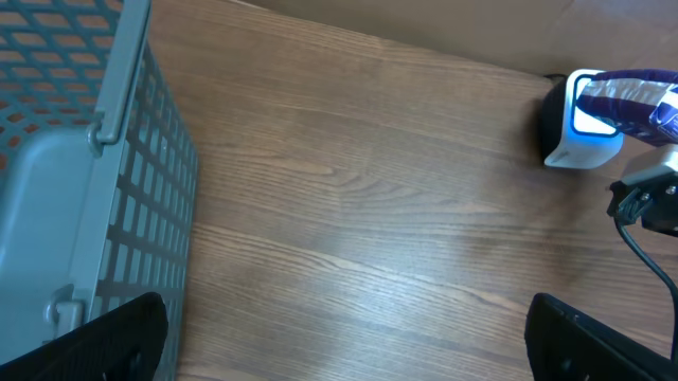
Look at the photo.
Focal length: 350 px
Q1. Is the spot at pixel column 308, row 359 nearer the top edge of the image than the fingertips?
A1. no

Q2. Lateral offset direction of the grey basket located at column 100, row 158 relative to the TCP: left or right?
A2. left

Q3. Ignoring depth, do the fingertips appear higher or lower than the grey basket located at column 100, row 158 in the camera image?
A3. lower

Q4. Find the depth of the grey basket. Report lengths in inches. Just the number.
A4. 8.2

